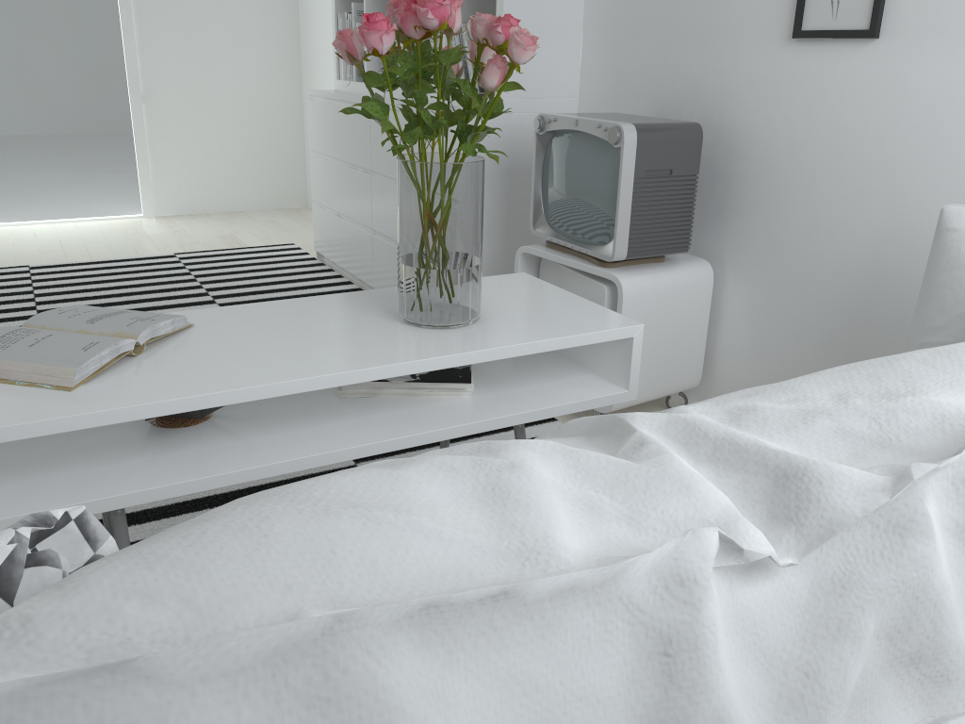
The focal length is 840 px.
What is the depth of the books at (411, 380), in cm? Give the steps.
Edge pixels: (340, 388), (471, 369)
Physical size: about 26.5 cm
Size in the image = sqrt((471 - 340)^2 + (388 - 369)^2) = 132 px
Distance from the camera = focal length * physical size / size in the image = 840 * 26.5 / 132 = 168.6 cm
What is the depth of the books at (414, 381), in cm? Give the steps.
Edge pixels: (341, 387), (472, 386)
Physical size: about 26.6 cm
Size in the image = sqrt((472 - 341)^2 + (387 - 386)^2) = 131 px
Distance from the camera = focal length * physical size / size in the image = 840 * 26.6 / 131 = 170.6 cm
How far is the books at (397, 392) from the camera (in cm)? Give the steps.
Edge pixels: (337, 391), (473, 391)
Physical size: about 27.8 cm
Size in the image = 473 - 337 = 136 px
Distance from the camera = focal length * physical size / size in the image = 840 * 27.8 / 136 = 171.7 cm
